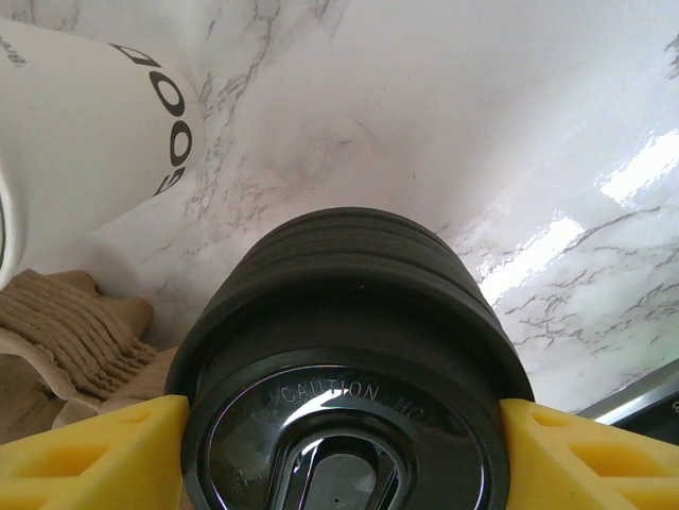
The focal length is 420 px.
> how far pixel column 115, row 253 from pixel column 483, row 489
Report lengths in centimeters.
23.6 cm
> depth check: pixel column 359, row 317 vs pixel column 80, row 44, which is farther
Pixel column 80, row 44
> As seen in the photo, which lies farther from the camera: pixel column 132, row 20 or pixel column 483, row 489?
Pixel column 132, row 20
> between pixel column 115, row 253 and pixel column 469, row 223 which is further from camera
Pixel column 115, row 253
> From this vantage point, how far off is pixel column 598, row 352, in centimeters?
19.1 cm
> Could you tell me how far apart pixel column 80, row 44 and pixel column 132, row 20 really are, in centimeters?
5.7 cm
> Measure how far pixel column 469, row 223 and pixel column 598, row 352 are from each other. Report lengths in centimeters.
8.6 cm
